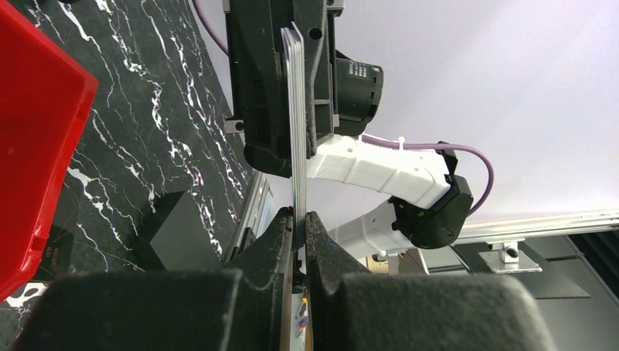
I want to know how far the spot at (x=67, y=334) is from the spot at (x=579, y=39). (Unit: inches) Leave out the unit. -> 30.3
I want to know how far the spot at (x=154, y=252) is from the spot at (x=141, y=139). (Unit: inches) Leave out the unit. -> 5.5
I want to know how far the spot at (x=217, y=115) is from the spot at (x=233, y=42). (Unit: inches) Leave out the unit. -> 17.7
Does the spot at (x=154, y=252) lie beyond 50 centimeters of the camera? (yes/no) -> no
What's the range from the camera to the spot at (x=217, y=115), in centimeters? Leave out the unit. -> 61.5
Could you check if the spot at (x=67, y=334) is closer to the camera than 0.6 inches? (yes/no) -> no
